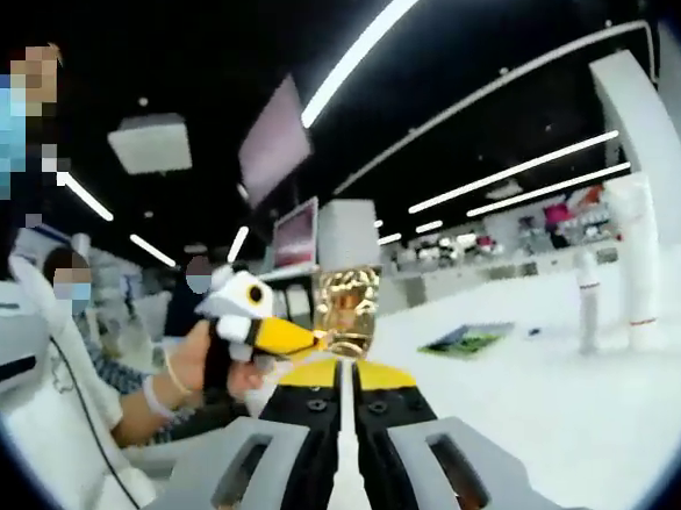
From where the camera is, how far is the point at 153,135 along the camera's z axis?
5.857 feet

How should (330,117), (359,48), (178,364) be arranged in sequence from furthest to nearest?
(330,117) → (359,48) → (178,364)

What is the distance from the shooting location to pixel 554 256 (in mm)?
1634

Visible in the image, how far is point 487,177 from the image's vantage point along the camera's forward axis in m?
4.133

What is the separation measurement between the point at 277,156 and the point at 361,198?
14.278 feet

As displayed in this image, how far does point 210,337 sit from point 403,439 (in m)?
0.238

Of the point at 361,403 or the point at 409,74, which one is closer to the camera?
the point at 361,403

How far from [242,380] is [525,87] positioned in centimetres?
349.8

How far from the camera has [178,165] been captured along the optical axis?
2467mm

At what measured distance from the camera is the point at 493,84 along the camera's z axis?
1.745 m

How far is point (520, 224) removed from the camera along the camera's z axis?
13.049 feet

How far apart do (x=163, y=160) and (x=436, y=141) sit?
150.18 inches

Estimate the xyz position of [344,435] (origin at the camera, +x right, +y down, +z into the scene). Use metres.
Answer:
(0.002, 0.160, 0.177)

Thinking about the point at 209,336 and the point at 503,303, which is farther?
the point at 503,303

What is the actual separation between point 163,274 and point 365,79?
5.182 metres

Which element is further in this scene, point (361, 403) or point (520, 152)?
point (520, 152)

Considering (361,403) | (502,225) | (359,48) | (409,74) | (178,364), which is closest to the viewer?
(361,403)

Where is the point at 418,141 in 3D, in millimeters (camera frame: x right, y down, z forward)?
(1181, -1735, 3335)

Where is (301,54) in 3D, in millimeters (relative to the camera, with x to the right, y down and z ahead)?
(-371, -1814, 1662)

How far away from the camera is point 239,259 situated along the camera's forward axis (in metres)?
5.368

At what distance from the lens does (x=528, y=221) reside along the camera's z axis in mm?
3848

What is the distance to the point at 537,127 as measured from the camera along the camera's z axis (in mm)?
2469

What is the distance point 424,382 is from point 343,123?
3.238m
